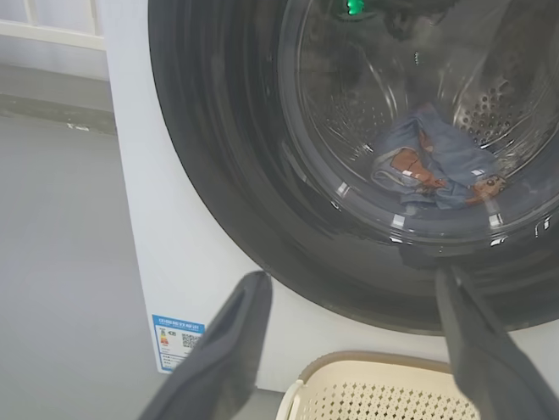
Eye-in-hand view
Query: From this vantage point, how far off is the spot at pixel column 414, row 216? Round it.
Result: 16 inches
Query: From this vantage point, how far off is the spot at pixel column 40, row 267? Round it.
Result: 33 inches
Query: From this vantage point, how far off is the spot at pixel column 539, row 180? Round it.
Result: 14 inches
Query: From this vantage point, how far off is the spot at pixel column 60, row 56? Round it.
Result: 54 inches
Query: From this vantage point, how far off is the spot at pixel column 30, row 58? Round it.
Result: 55 inches
